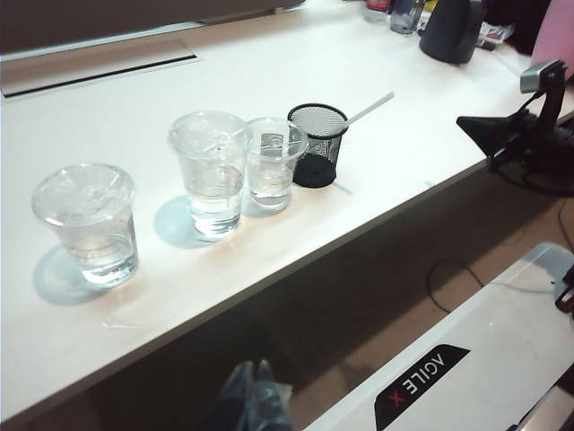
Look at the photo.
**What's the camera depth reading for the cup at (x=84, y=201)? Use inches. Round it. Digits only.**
16

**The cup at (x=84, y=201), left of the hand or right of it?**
left

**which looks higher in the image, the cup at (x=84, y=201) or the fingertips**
the cup at (x=84, y=201)

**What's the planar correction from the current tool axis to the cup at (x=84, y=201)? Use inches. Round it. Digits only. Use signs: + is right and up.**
(-8, -4)

